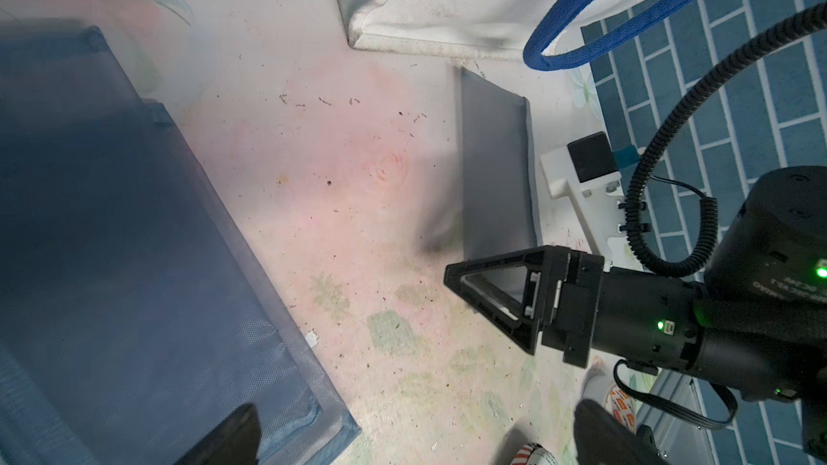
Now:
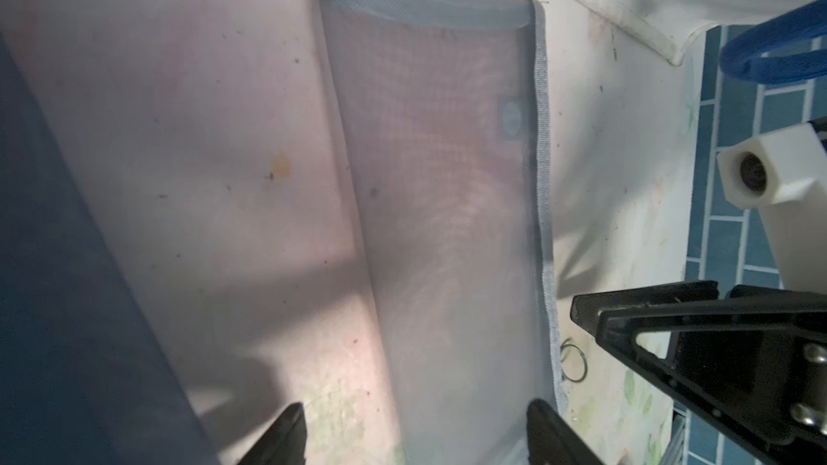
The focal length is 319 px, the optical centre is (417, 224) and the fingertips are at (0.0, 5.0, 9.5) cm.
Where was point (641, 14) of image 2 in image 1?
[496, 45]
